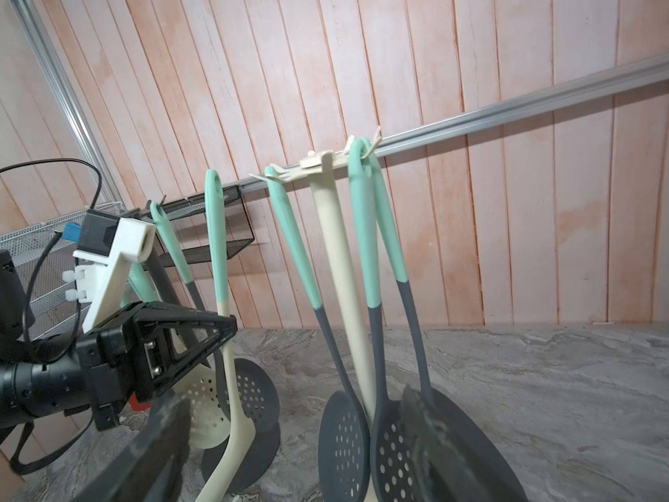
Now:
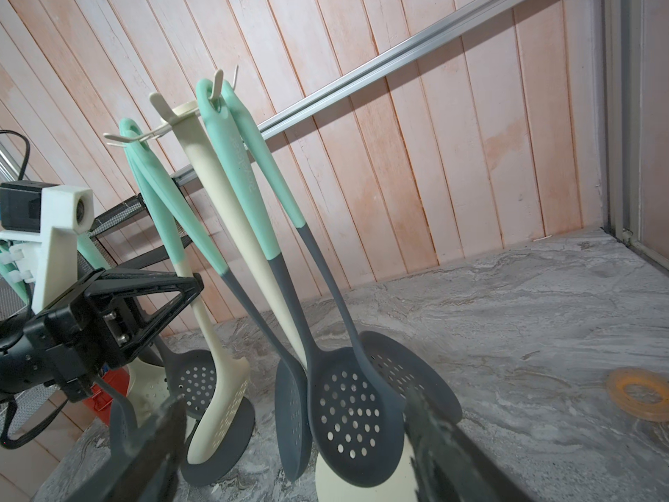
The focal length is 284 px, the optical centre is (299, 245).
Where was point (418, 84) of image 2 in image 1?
[499, 145]
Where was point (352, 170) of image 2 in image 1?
[413, 213]
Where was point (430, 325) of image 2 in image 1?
[473, 387]
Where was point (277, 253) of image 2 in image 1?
[378, 303]
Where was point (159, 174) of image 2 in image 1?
[288, 209]
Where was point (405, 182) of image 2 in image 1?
[465, 236]
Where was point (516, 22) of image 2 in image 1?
[615, 106]
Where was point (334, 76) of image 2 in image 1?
[414, 121]
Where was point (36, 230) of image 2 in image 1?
moved
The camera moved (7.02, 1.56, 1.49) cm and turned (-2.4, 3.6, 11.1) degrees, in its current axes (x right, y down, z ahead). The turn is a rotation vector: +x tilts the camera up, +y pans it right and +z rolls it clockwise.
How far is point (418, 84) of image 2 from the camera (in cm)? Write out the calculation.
Same point in image 1: (499, 145)
Lens distortion: small, but non-square pixels can throw off triangulation
Estimated depth ~ 48.6 cm
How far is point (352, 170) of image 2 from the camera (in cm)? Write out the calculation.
Same point in image 1: (413, 213)
Lens distortion: small
Corrected for the turn = (413, 213) rotated by (2.4, -3.6, -11.1) degrees = (384, 182)
Disparity in x = 384 - 352 = 32 px
Pixels from centre = 384 - 299 = 85 px
Depth = (focal length * move right - pixels from centre * move ahead) / disparity = (284 * 7.02 - 85 * 1.49) / 32 = (1993.68 - 126.65) / 32 = 1867.03 / 32 = 58.3 cm
